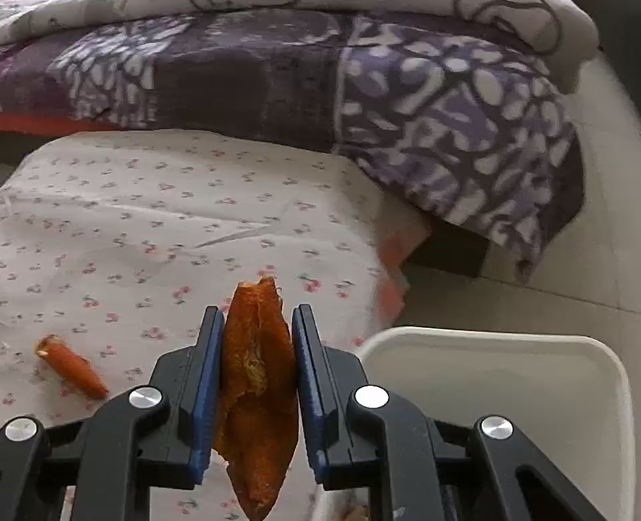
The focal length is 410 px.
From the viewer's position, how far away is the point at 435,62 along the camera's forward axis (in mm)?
394

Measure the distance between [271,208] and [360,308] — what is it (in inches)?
5.27

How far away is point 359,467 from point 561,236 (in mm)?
768

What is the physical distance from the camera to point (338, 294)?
0.322 metres

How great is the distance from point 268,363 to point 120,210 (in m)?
0.361

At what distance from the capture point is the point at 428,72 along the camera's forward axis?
39.1 centimetres

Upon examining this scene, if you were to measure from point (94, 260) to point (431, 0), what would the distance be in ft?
1.649

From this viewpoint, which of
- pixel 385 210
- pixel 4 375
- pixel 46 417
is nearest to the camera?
pixel 46 417

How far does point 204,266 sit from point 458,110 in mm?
295

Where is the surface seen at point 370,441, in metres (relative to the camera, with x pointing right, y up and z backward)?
(0.010, -0.034, -0.071)

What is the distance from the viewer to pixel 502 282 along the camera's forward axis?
0.632 m

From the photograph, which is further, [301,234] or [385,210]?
[385,210]

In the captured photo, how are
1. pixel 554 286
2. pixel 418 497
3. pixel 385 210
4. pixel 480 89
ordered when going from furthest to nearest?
pixel 554 286
pixel 385 210
pixel 480 89
pixel 418 497

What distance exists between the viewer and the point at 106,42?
574 millimetres

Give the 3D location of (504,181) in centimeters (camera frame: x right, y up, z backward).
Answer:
(20.2, 8.0, -40.8)

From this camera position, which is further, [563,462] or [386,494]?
[563,462]

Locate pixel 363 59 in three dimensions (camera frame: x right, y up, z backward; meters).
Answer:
(0.053, 0.218, -0.413)

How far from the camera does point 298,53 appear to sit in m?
0.436

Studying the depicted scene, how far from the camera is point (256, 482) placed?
0.093m

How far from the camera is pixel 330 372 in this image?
3.48 inches

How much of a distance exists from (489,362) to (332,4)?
0.485 m

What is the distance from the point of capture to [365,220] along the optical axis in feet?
1.366
